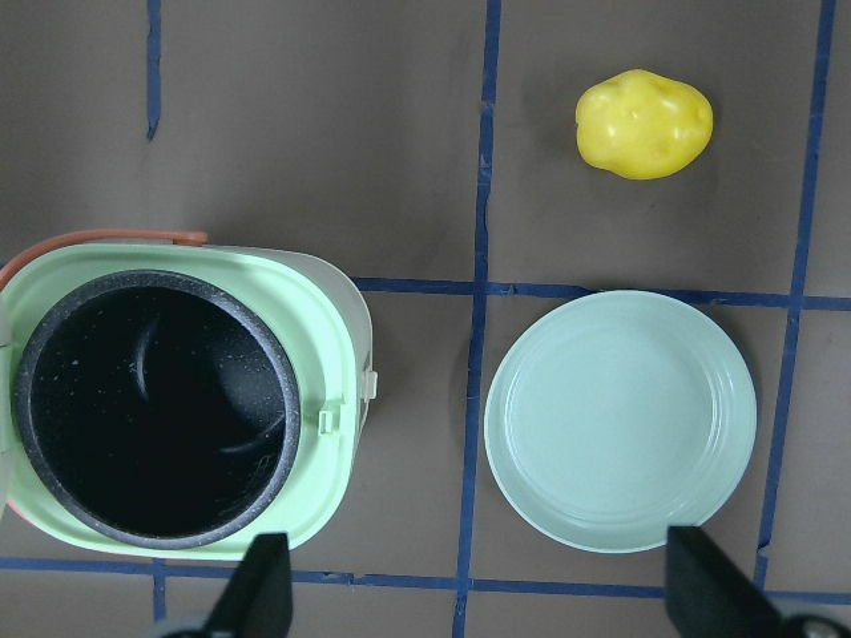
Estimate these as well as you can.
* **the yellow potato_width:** 3.6 inches.
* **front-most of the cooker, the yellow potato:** The cooker.
